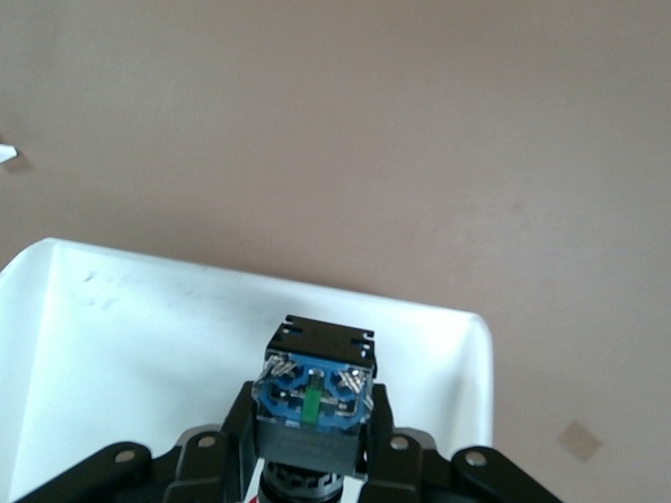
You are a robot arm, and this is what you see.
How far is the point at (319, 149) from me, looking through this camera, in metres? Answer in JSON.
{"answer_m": 0.384}
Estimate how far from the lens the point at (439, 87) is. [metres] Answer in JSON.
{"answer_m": 0.369}
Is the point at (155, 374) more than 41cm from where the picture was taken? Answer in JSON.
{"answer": false}
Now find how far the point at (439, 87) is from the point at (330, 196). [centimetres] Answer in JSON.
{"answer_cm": 13.2}
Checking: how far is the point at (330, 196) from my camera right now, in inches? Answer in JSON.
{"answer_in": 15.1}
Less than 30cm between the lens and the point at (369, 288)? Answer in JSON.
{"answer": false}
